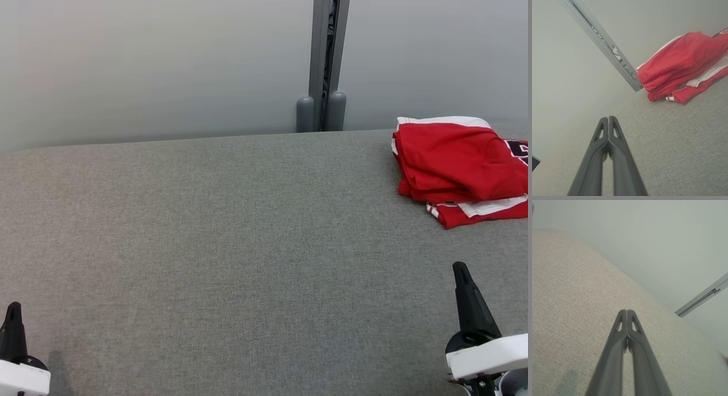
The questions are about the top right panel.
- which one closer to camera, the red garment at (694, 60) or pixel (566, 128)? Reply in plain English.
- The red garment at (694, 60) sits closer.
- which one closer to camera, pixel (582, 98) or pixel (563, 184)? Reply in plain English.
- Pixel (563, 184), it seems.
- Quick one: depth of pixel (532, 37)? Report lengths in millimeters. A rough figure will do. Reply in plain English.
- About 578mm from the camera.
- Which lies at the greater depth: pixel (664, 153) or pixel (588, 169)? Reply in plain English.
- Pixel (664, 153).
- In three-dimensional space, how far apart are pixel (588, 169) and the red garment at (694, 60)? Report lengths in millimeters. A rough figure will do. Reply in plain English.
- Roughly 235mm in a straight line.
